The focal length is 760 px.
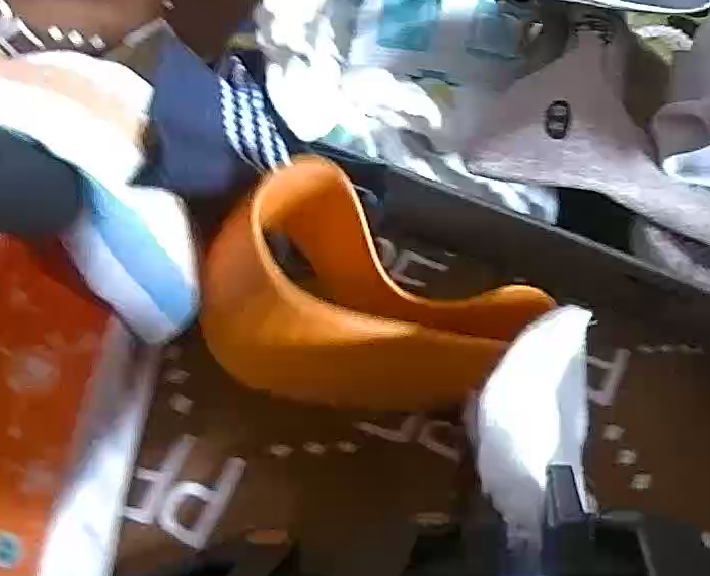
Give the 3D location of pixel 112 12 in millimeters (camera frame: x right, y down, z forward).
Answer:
(-114, -121, 311)

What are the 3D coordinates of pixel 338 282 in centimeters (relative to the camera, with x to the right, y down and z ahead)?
(-0.5, -0.2, 20.7)

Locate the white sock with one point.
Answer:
(536,411)

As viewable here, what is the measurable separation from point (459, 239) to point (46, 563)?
17.4cm

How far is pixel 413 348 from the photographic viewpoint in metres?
0.185

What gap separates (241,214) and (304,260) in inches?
1.34

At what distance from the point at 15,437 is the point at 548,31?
0.230 meters

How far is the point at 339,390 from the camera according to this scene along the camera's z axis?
0.661ft

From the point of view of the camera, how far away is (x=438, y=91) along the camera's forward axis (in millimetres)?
265

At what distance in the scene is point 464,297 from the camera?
25.5cm

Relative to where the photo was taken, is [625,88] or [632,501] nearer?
[632,501]

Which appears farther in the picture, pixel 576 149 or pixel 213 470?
pixel 576 149

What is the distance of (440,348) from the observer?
185mm

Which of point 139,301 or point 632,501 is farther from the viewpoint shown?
point 632,501

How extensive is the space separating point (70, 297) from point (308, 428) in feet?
0.248

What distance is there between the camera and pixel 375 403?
20.9cm

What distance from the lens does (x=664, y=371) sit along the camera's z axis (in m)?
0.238

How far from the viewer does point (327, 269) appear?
208 millimetres
